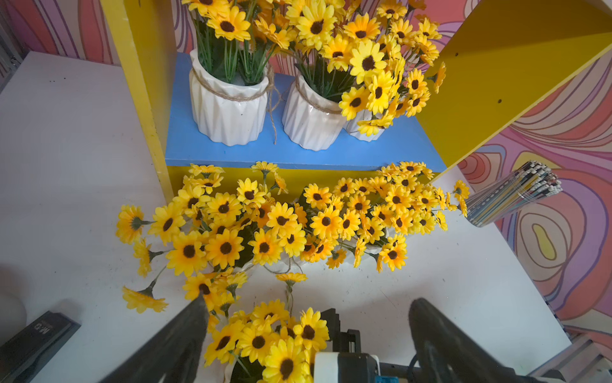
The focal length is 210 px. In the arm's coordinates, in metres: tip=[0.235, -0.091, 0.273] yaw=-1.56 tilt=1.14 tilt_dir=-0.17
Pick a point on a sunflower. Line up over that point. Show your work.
Sunflower: at (169, 218)
Where the gripper would land: (252, 334)
Gap right in the image ≈ -0.095 m
Gap up in the image ≈ 0.082 m
Image right, in the arm's axes = (cos(yaw), sin(yaw)) = (cos(-1.56), sin(-1.56)) = (0.011, -1.000)
Image up, in the arm's axes = (-sin(yaw), cos(yaw)) = (1.000, 0.011)
Move = gap right * image right + gap up * image up = -0.095 * (0.011, -1.000) + 0.082 * (1.000, 0.011) = (0.081, 0.096) m
Target = tip + move = (0.235, -0.091) + (0.081, 0.096) = (0.316, 0.005) m
Length of the move = sqrt(0.081^2 + 0.096^2) = 0.126 m
Lined up before the move (within 0.02 m)? 0.126 >= 0.02, so no
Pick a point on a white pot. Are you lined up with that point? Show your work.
White pot: at (230, 120)
Where the gripper would land: (252, 334)
Gap right in the image ≈ -0.063 m
Gap up in the image ≈ 0.187 m
Image right, in the arm's axes = (cos(yaw), sin(yaw)) = (cos(-1.56), sin(-1.56)) = (0.011, -1.000)
Image up, in the arm's axes = (-sin(yaw), cos(yaw)) = (1.000, 0.011)
Move = gap right * image right + gap up * image up = -0.063 * (0.011, -1.000) + 0.187 * (1.000, 0.011) = (0.186, 0.065) m
Target = tip + move = (0.235, -0.091) + (0.186, 0.065) = (0.421, -0.026) m
Length of the move = sqrt(0.186^2 + 0.065^2) = 0.197 m
Lined up (within 0.02 m)? 0.197 >= 0.02, so no
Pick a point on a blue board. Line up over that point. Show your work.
Blue board: at (404, 144)
Where the gripper would land: (252, 334)
Gap right in the image ≈ 0.252 m
Gap up in the image ≈ 0.300 m
Image right, in the arm's axes = (cos(yaw), sin(yaw)) = (cos(-1.56), sin(-1.56)) = (0.011, -1.000)
Image up, in the arm's axes = (-sin(yaw), cos(yaw)) = (1.000, 0.011)
Move = gap right * image right + gap up * image up = 0.252 * (0.011, -1.000) + 0.300 * (1.000, 0.011) = (0.303, -0.249) m
Target = tip + move = (0.235, -0.091) + (0.303, -0.249) = (0.538, -0.340) m
Length of the move = sqrt(0.303^2 + (-0.249)^2) = 0.392 m
Lined up before the move (within 0.02 m)? 0.392 >= 0.02, so no
